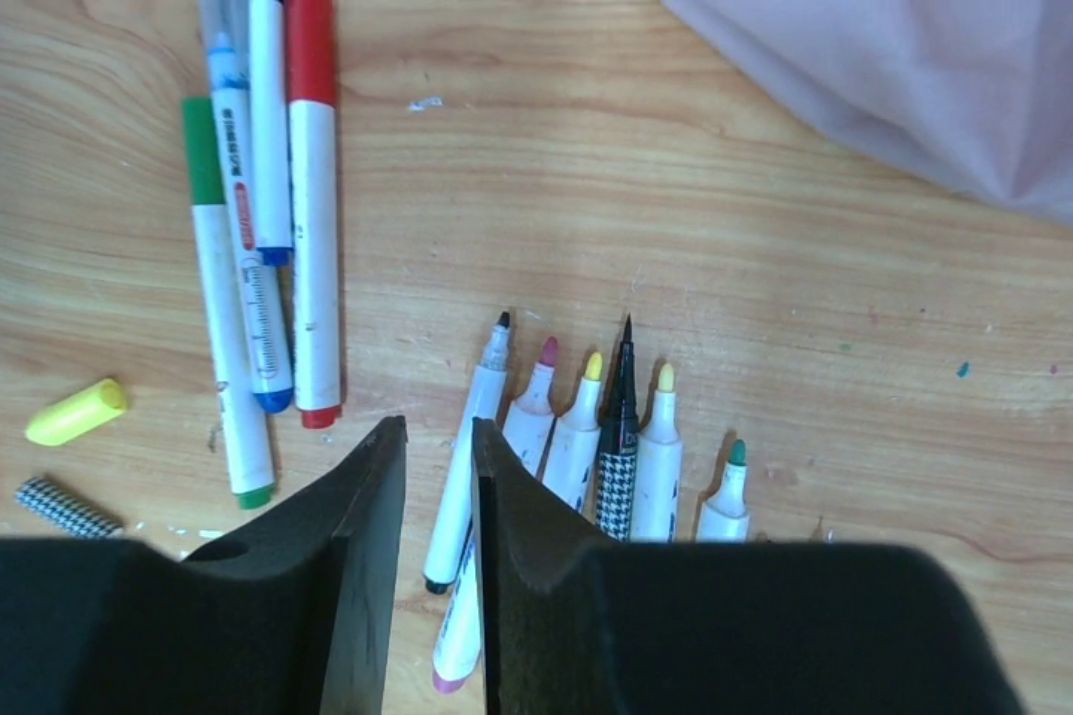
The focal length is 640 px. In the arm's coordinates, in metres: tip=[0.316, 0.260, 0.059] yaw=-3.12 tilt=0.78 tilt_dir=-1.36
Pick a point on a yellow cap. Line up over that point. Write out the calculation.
Yellow cap: pixel (94, 405)
Spot straight below the gripper: (468, 405)
Error right in the image ≈ -0.118 m
Error up in the image ≈ -0.002 m
Image right, in the arm's axes = (cos(yaw), sin(yaw)) = (cos(-3.12), sin(-3.12)) = (-1.000, -0.022)
Image up, in the arm's axes = (-sin(yaw), cos(yaw)) = (0.022, -1.000)
Move = error right × image right + error up × image up = -0.118 × (-1.000, -0.022) + (-0.002) × (0.022, -1.000) = (0.118, 0.005) m
New position = tip + move = (0.316, 0.260) + (0.118, 0.005) = (0.434, 0.265) m
Distance to move = √(0.118² + 0.005²) = 0.118 m
Lined up before the move (within 0.02 m)? 0.118 ≥ 0.02, so no
